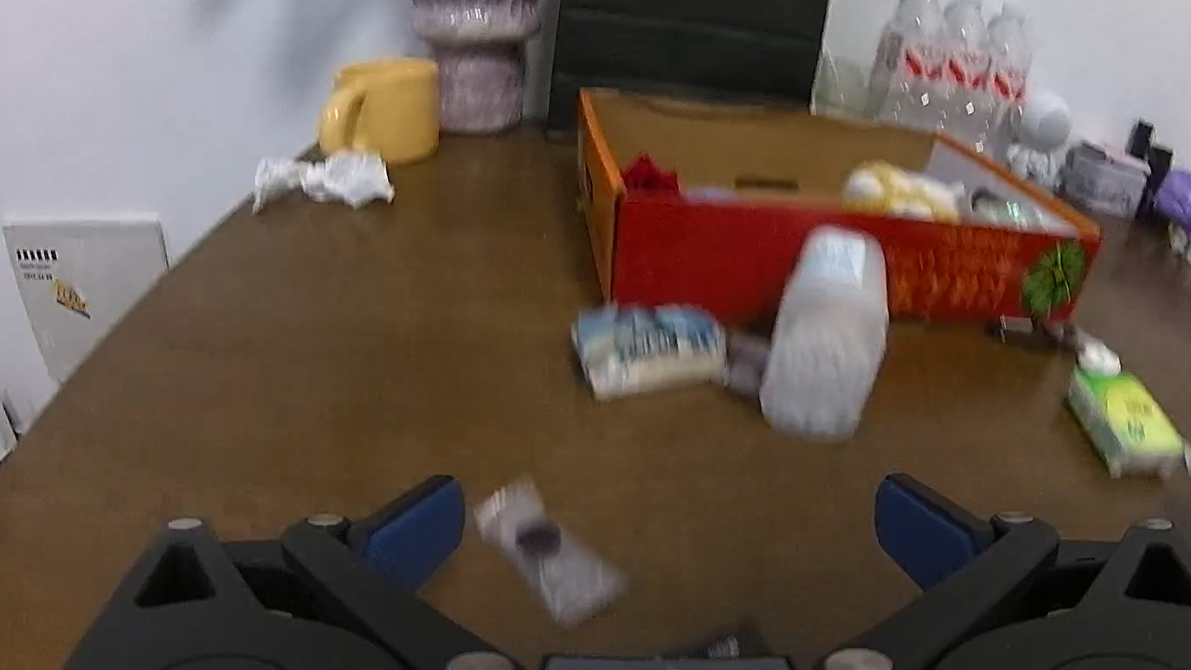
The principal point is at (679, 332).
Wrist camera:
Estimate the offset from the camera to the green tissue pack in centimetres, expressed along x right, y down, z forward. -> (23.0, 5.1, 26.7)
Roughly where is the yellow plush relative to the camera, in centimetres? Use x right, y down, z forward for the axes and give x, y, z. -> (15.6, -9.3, 41.7)
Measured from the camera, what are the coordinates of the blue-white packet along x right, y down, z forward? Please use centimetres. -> (-0.9, 1.0, 28.0)
